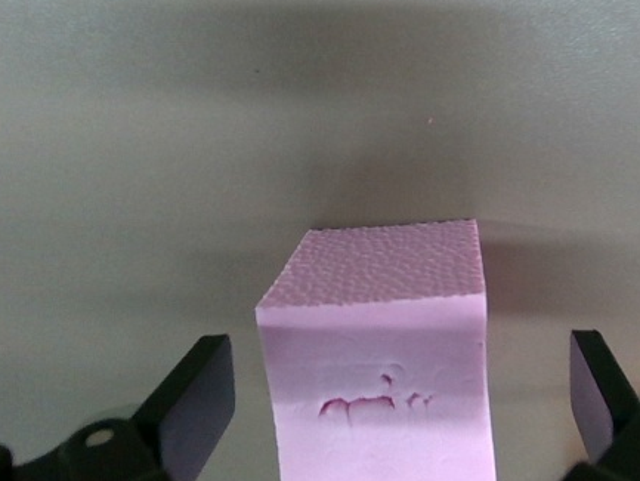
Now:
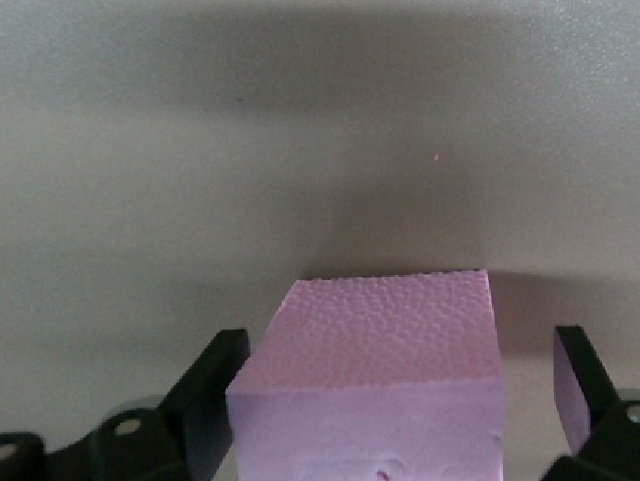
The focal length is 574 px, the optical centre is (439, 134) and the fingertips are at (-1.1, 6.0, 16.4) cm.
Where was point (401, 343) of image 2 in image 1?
[401, 273]
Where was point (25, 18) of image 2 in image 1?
[68, 1]
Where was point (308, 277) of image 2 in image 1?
[319, 228]
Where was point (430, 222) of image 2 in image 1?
[426, 178]
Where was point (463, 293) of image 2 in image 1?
[454, 237]
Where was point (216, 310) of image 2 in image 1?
[232, 265]
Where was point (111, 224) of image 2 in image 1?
[136, 190]
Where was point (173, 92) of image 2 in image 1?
[198, 65]
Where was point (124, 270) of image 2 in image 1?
[148, 233]
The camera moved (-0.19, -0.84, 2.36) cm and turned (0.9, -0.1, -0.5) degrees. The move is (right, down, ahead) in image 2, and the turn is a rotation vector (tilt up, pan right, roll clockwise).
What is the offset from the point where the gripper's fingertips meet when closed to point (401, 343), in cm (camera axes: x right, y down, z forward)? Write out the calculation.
In image 1: (401, 273)
Lens distortion: small
Corrected for the turn = (401, 273) rotated by (-0.9, 0.1, 0.5) degrees = (401, 282)
Disparity in y = 282 − 343 = -61 px
Pixels from centre = 282 − 134 = 148 px
Depth = (focal length × move down − pixels from centre × move ahead) ÷ disparity = (574 × (-0.84) − 148 × 2.36) ÷ (-61) = (-482.16 − 349.28) ÷ (-61) = -831.44 ÷ (-61) = 13.6 cm
Right of the camera = (x − centre x) × depth ÷ focal length = (401 − 439) × 13.6 ÷ 574 = -0.9 cm
Down from the camera = (y − centre y) × depth ÷ focal length = (343 − 134) × 13.6 ÷ 574 = 5.0 cm
Offset = (right, down, depth) − fingertips = (-0.9, 5.0, 13.6) − (-1.1, 6.0, 16.4) = (0.2, -1.0, -2.8) cm
Is that point where the fingertips would close? maybe
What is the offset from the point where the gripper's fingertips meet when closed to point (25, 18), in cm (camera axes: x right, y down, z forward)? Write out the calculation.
In image 1: (68, 1)
Lens distortion: small
Corrected for the turn = (68, 1) rotated by (-0.9, 0.1, 0.5) degrees = (72, 7)
Disparity in x = 72 − 25 = 47 px
Pixels from centre = 72 − 439 = -367 px
Depth = (focal length × move right − pixels from centre × move ahead) ÷ disparity = (574 × (-0.19) − (-367) × 2.36) ÷ 47 = (-109.06 − (-866.12)) ÷ 47 = 757.06 ÷ 47 = 16.1 cm
Right of the camera ≈ -11.8 cm
Down from the camera ≈ -3.3 cm
Offset = (right, down, depth) − fingertips = (-11.8, -3.3, 16.1) − (-1.1, 6.0, 16.4) = (-10.7, -9.3, -0.3) cm
Is that point where the fingertips would close? no
